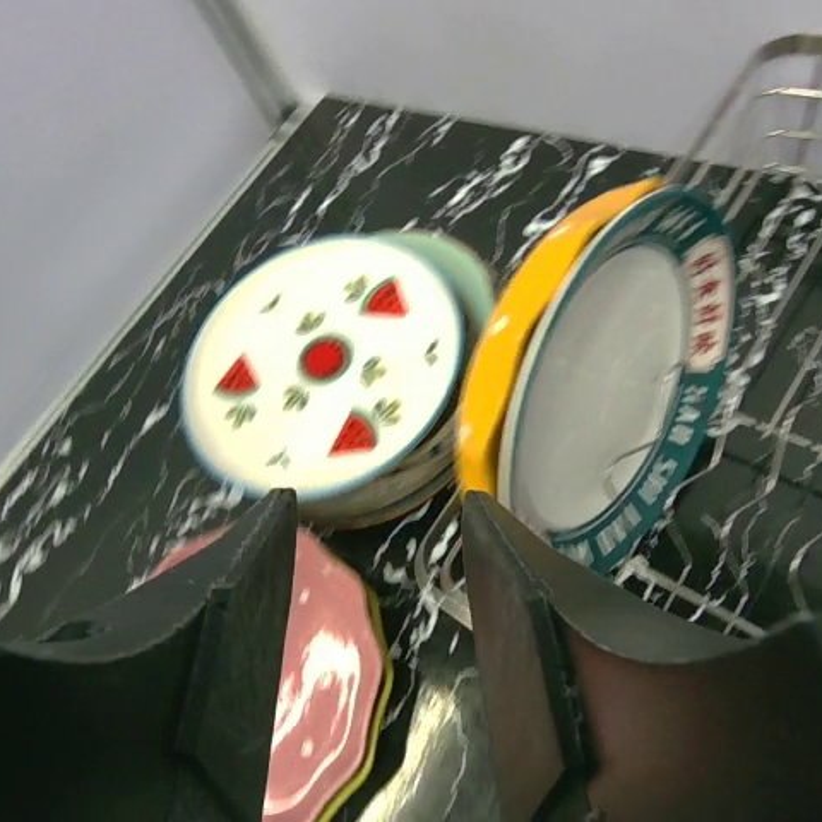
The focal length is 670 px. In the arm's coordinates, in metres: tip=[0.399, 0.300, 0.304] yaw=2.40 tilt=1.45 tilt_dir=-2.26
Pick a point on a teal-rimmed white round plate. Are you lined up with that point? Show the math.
Teal-rimmed white round plate: pixel (620, 381)
Where the gripper would land if lowered straight down: (568, 709)
Offset right in the image ~ 0.064 m
Offset up in the image ~ 0.145 m
Image right, in the arm's axes = (cos(yaw), sin(yaw)) = (cos(2.40), sin(2.40)) = (-0.737, 0.675)
Image up, in the arm's axes = (-sin(yaw), cos(yaw)) = (-0.675, -0.737)
Move = offset right * image right + offset up * image up = 0.064 * (-0.737, 0.675) + 0.145 * (-0.675, -0.737) = (-0.145, -0.064) m
New position = tip + move = (0.399, 0.300) + (-0.145, -0.064) = (0.254, 0.236) m
Distance to move = sqrt((-0.145)**2 + (-0.064)**2) = 0.158 m
Lined up (within 0.02 m)? 0.158 >= 0.02, so no
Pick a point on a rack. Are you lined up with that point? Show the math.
Rack: pixel (795, 514)
Where the gripper would land if lowered straight down: (568, 709)
Offset right in the image ~ 0.144 m
Offset up in the image ~ 0.094 m
Image right, in the arm's axes = (cos(yaw), sin(yaw)) = (cos(2.40), sin(2.40)) = (-0.737, 0.675)
Image up, in the arm's axes = (-sin(yaw), cos(yaw)) = (-0.675, -0.737)
Move = offset right * image right + offset up * image up = 0.144 * (-0.737, 0.675) + 0.094 * (-0.675, -0.737) = (-0.170, 0.028) m
New position = tip + move = (0.399, 0.300) + (-0.170, 0.028) = (0.229, 0.328) m
Distance to move = sqrt((-0.170)**2 + 0.028**2) = 0.172 m
Lined up (within 0.02 m)? 0.172 >= 0.02, so no
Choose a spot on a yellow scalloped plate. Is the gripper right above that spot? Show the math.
Yellow scalloped plate: pixel (543, 273)
Where the gripper would land if lowered straight down: (568, 709)
Offset right in the image ~ 0.040 m (measured parallel to the ground, though from here the point appears left of the landing spot)
Offset up in the image ~ 0.129 m
Image right, in the arm's axes = (cos(yaw), sin(yaw)) = (cos(2.40), sin(2.40)) = (-0.737, 0.675)
Image up, in the arm's axes = (-sin(yaw), cos(yaw)) = (-0.675, -0.737)
Move = offset right * image right + offset up * image up = 0.040 * (-0.737, 0.675) + 0.129 * (-0.675, -0.737) = (-0.117, -0.068) m
New position = tip + move = (0.399, 0.300) + (-0.117, -0.068) = (0.282, 0.232) m
Distance to move = sqrt((-0.117)**2 + (-0.068)**2) = 0.135 m
Lined up (within 0.02 m)? 0.135 >= 0.02, so no
